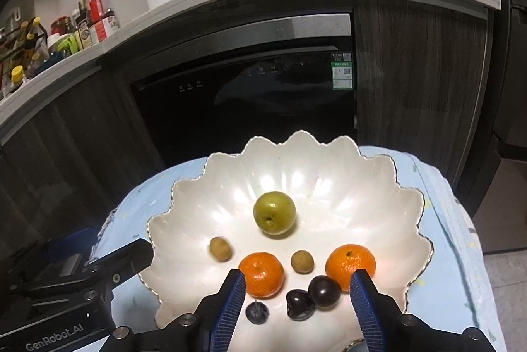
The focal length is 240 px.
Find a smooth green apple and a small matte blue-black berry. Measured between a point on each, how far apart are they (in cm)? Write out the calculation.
Smooth green apple: pixel (275, 213), depth ≈ 25.0 cm
Small matte blue-black berry: pixel (256, 313), depth ≈ 20.5 cm
Offset across the image ≈ 9.3 cm
Depth offset = 25.0 − 20.5 = 4.5 cm
Distance = √(offset across the image² + depth offset²) = √(9.3² + 4.5²) = 10.3 cm
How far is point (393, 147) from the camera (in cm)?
56.5
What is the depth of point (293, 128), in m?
0.56
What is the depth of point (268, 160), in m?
0.32
